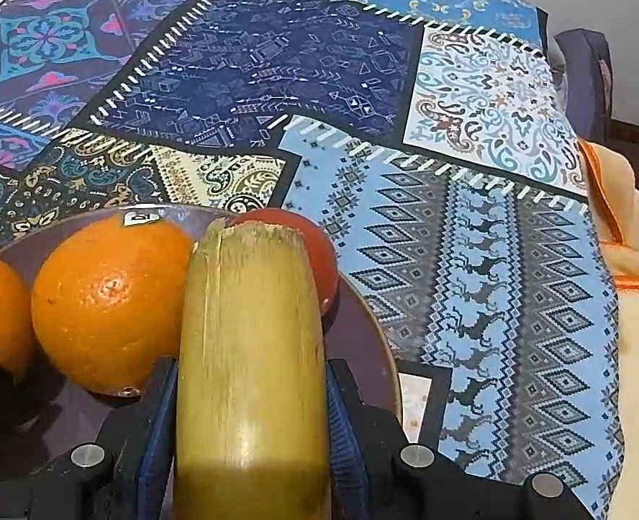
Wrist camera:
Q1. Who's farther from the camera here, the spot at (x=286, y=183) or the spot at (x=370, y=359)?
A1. the spot at (x=286, y=183)

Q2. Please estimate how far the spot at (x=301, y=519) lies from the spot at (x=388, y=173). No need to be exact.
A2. approximately 0.19 meters

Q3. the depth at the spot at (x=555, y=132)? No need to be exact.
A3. approximately 0.26 meters

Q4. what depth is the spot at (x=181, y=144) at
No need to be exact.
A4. approximately 0.25 meters

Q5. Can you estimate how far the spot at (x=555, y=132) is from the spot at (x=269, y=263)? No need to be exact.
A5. approximately 0.25 meters

